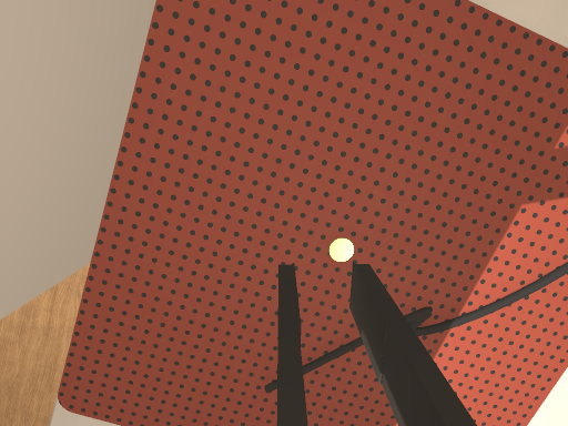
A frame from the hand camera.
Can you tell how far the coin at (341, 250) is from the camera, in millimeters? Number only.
221
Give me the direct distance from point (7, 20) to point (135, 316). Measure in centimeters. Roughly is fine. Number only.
37
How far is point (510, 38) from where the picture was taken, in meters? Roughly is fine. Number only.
0.19
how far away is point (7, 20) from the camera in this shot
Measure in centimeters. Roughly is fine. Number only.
33
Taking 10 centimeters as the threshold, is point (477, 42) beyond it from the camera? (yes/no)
yes
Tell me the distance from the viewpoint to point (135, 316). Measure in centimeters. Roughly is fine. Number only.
23
